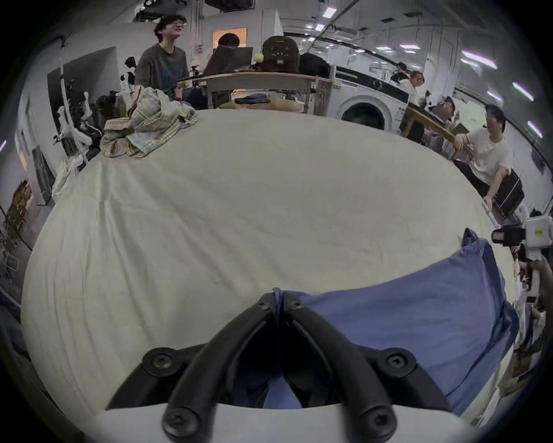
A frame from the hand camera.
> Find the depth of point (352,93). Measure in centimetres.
75.7 cm
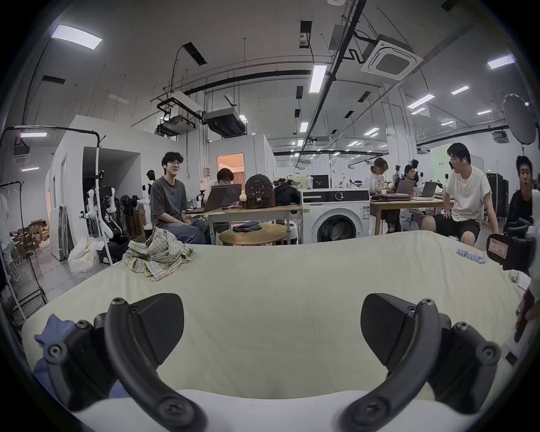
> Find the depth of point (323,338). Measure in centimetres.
25.6 cm
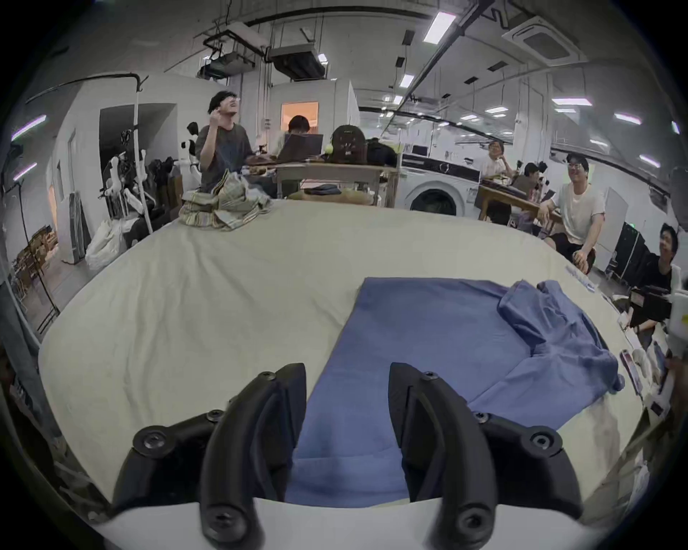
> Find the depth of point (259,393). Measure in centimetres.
6.8 cm
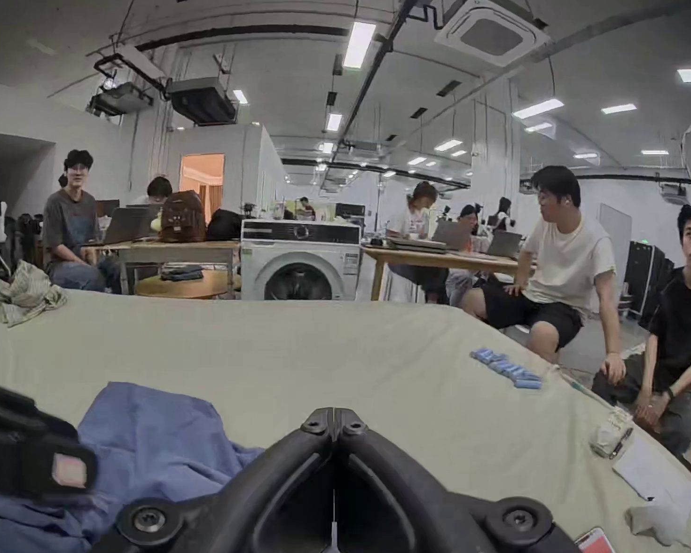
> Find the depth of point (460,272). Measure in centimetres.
232.9 cm
